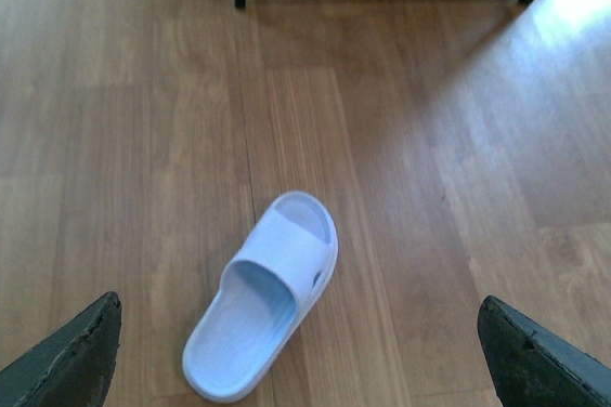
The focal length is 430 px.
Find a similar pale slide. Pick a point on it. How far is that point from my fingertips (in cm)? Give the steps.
Where the fingertips would meet: at (298, 307), depth ≈ 10.0 cm
Similar pale slide: at (275, 278), depth ≈ 49.3 cm
Ahead = object depth − fingertip depth = 49.3 − 10.0 = 39.3 cm
Right of the fingertips ≈ 0.5 cm
Down from the fingertips ≈ 5.5 cm
Straight-line distance = √(ahead² + right² + down²) = √(39.3² + 0.5² + 5.5²) = 39.7 cm
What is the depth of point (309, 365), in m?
0.471
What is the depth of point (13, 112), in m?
0.597
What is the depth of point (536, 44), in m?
0.689
